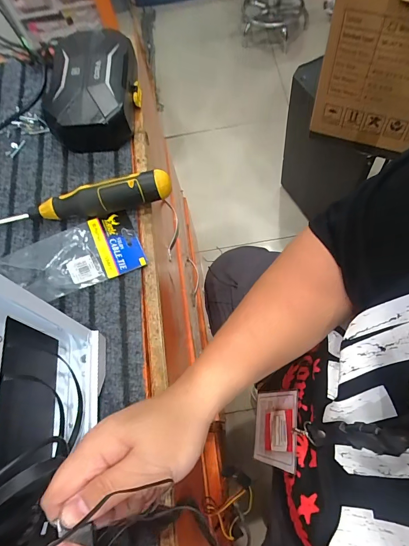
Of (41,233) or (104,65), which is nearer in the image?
(41,233)

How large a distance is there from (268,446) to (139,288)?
0.271m

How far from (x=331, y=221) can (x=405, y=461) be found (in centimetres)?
23.2

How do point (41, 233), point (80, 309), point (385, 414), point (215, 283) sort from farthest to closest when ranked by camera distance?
1. point (215, 283)
2. point (41, 233)
3. point (80, 309)
4. point (385, 414)

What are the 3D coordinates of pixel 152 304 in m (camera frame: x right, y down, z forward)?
(-0.060, 0.040, 0.391)

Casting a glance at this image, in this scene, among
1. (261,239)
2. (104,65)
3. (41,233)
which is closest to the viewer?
(41,233)

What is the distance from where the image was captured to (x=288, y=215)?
130.5 cm

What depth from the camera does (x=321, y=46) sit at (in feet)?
6.667

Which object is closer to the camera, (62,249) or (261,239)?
(62,249)

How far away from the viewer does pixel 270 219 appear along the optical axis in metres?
1.310

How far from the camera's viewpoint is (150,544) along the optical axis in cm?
27.8

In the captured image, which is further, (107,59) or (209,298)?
(209,298)

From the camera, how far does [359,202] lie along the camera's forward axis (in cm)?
32.6

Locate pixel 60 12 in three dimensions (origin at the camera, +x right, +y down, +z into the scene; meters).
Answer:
(-0.373, -0.677, 1.007)

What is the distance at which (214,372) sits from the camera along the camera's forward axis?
0.279m

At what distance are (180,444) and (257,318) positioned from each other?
13.2 centimetres

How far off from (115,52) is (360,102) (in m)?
0.514

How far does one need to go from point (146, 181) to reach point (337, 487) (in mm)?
402

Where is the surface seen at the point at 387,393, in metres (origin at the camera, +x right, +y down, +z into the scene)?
(0.167, 0.109, 0.273)

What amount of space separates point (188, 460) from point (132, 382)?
13.2 cm

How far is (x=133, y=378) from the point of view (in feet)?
1.147

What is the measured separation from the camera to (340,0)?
1.970ft

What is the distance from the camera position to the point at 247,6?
1.814 m
